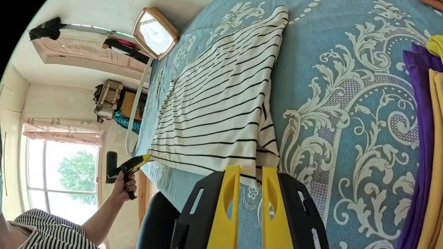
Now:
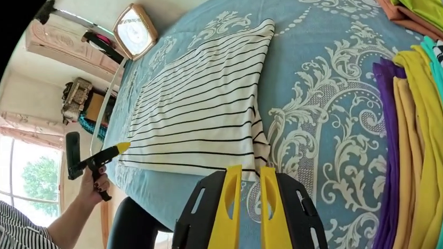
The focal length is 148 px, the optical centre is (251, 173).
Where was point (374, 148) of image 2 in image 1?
[402, 163]
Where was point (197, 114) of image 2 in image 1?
[213, 117]
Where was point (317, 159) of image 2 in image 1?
[334, 172]
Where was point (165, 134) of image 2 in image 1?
[187, 136]
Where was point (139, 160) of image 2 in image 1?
[166, 157]
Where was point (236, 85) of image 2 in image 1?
[248, 83]
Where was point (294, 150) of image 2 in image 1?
[308, 160]
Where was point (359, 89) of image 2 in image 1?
[389, 84]
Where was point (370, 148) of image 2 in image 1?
[398, 163]
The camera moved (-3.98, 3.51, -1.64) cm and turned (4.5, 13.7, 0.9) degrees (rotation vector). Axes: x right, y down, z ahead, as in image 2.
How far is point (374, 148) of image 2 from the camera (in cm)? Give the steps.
Match in image 1: (402, 163)
Lens distortion: too large to triangulate
Depth by eye ≈ 18.3 cm
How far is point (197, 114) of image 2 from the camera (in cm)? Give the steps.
Match in image 1: (213, 117)
Lens distortion: too large to triangulate
Depth by eye ≈ 33.6 cm
